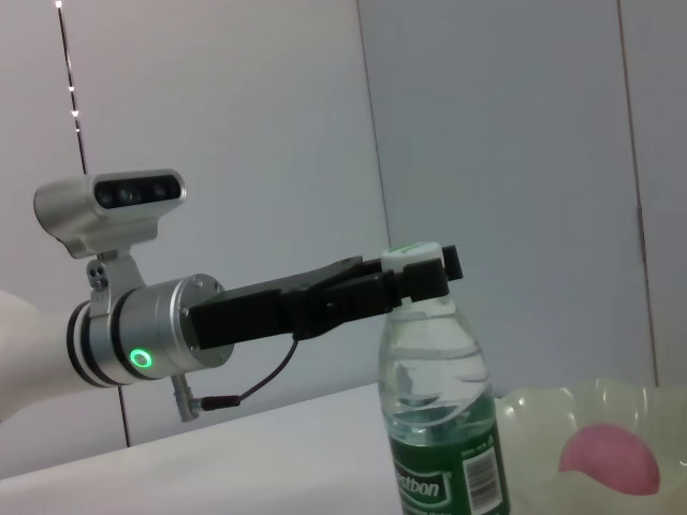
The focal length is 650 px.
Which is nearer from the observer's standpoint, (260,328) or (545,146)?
(260,328)

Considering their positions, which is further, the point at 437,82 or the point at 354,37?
the point at 354,37

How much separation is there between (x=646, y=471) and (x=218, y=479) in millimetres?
372

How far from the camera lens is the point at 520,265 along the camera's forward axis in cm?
69.8

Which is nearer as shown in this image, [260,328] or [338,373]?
[260,328]

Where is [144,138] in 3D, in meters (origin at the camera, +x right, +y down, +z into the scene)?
(-0.245, -0.143, 0.777)

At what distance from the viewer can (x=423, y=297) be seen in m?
0.32

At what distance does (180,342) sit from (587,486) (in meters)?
0.26

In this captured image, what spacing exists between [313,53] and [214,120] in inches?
6.71

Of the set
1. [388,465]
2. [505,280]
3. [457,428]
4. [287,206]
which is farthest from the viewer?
[287,206]

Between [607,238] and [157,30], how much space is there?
0.56m

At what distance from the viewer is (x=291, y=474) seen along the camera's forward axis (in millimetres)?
594

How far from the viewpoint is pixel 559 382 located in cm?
67.3

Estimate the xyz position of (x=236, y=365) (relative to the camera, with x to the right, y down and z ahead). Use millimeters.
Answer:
(-144, 135, 823)

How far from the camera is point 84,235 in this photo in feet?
1.25

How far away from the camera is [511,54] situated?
66.6cm

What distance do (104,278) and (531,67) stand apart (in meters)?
0.46

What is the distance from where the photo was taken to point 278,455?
2.127ft

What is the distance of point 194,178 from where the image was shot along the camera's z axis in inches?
31.59

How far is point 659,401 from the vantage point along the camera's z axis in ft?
1.70

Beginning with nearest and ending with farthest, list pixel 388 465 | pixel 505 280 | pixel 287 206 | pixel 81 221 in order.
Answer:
pixel 81 221 < pixel 388 465 < pixel 505 280 < pixel 287 206

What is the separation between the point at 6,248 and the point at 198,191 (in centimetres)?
21.8

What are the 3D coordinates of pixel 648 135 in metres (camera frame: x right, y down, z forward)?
(0.247, -0.102, 0.544)
